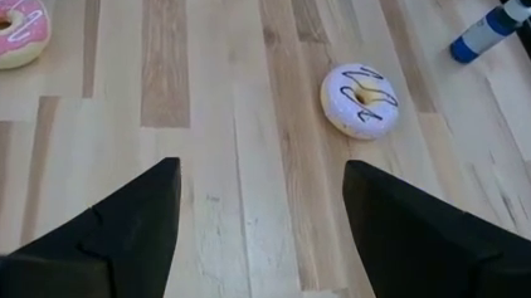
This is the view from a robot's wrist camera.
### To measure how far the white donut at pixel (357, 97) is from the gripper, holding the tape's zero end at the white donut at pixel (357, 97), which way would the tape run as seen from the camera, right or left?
left

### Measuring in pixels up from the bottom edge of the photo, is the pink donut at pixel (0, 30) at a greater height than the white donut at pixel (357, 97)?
yes

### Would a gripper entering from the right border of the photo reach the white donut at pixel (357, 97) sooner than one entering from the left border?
yes

